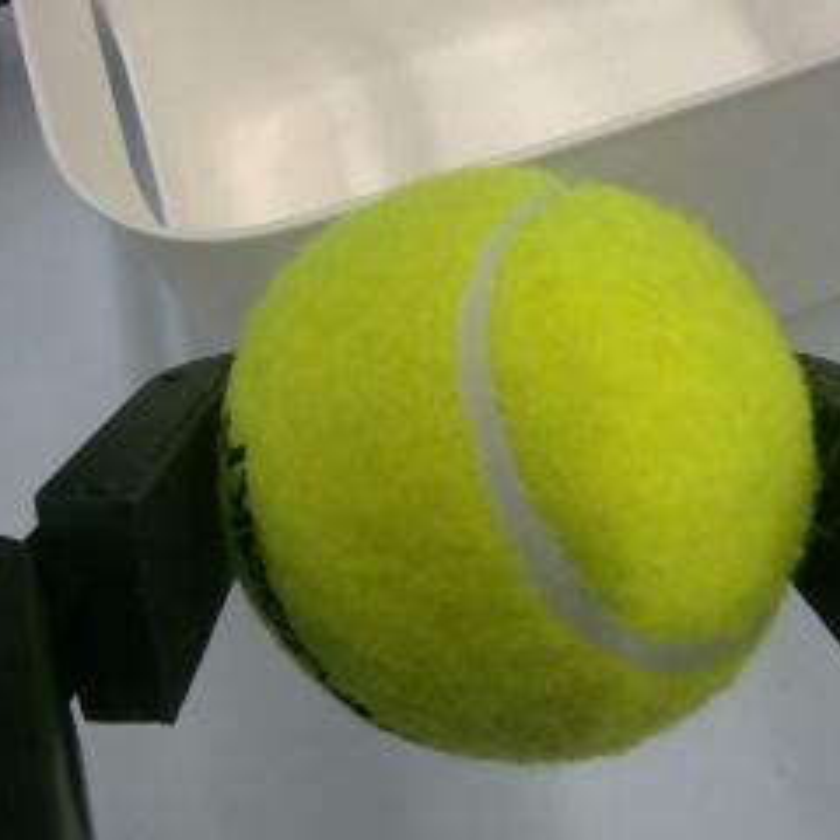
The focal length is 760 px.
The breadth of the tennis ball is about six centimetres.
